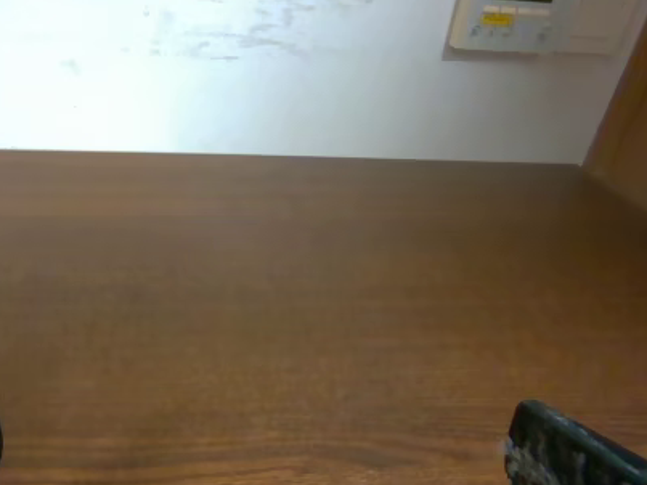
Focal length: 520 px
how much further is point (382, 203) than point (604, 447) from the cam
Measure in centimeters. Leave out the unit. 49.4
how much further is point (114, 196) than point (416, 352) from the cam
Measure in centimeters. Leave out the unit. 12.2
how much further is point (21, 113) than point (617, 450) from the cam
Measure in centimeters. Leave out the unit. 45.4
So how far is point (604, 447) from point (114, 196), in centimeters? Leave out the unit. 49.4
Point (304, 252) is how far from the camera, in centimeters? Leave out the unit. 46.6
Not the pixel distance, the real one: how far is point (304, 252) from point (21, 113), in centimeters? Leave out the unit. 35.4
